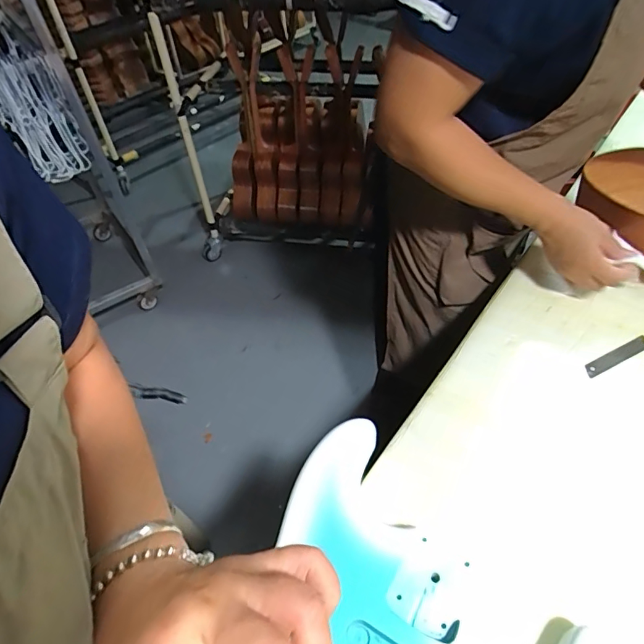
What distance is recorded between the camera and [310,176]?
5.434 ft

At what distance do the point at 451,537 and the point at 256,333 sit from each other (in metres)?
1.291

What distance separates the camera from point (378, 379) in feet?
3.245

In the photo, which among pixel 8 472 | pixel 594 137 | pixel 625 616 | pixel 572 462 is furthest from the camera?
pixel 594 137

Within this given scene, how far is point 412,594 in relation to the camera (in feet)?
1.190

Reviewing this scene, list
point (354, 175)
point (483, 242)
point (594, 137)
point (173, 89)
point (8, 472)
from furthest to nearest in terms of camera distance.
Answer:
point (354, 175) > point (173, 89) > point (483, 242) > point (594, 137) > point (8, 472)

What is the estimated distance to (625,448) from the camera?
1.524 feet

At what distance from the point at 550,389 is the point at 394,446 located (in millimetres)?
192

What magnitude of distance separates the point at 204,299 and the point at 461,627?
1.588m

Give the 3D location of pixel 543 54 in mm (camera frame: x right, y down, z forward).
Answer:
(217, -262, 447)

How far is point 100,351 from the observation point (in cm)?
32.9

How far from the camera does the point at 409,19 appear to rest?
44.1 centimetres

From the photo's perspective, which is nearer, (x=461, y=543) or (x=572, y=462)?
(x=461, y=543)

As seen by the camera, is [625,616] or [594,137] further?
[594,137]

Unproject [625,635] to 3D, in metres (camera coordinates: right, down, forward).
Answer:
(0.259, 0.268, 0.381)

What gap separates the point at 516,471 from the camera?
1.475ft

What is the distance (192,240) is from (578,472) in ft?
5.947

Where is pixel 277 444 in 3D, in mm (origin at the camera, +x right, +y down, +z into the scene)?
(-138, 380, 1410)

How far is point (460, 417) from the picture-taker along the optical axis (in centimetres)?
49.8

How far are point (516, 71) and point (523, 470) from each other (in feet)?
1.307

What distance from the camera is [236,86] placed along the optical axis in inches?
63.09

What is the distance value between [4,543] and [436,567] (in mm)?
327
